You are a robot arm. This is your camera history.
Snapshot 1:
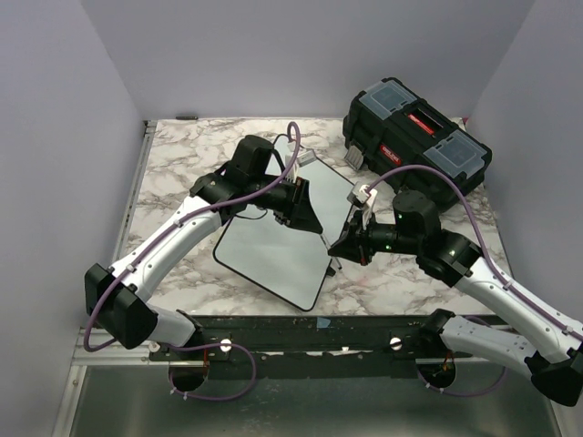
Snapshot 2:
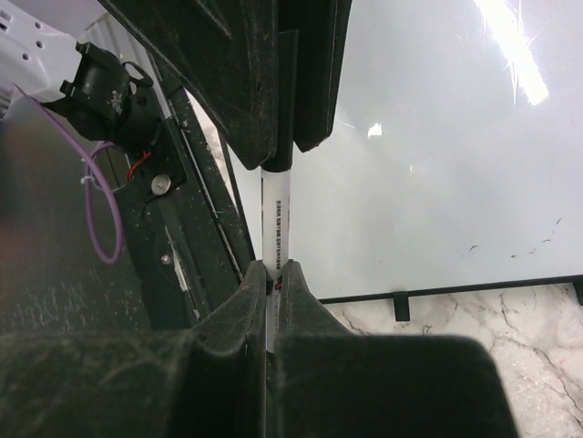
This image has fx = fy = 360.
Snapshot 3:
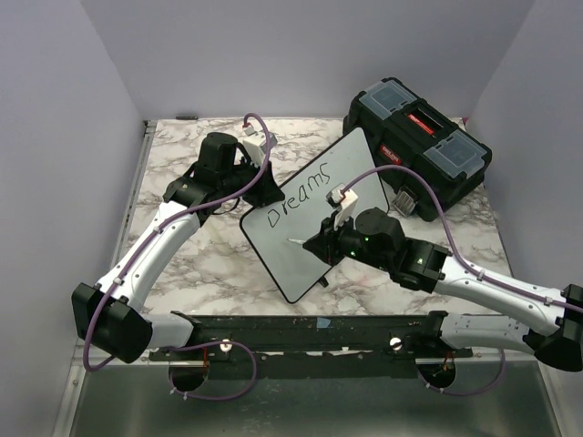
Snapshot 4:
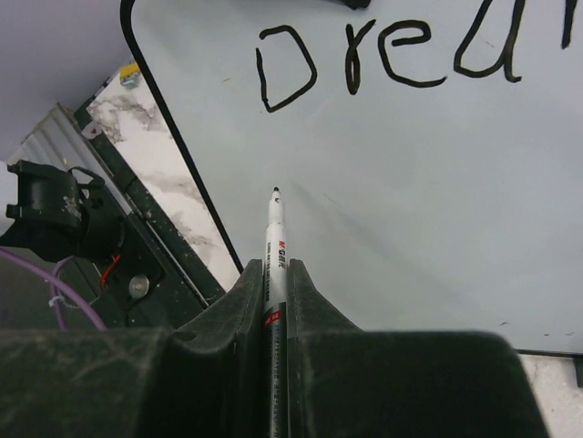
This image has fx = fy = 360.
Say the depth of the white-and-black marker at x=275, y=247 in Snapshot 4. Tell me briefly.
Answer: Estimated at 14.8 cm.
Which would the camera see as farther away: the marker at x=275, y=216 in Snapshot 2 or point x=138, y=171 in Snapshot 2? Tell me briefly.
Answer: Farther: point x=138, y=171 in Snapshot 2
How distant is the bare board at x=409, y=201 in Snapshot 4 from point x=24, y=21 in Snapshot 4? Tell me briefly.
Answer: That's roughly 58.8 cm.
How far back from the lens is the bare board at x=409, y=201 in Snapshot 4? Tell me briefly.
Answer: Approximately 21.6 cm.
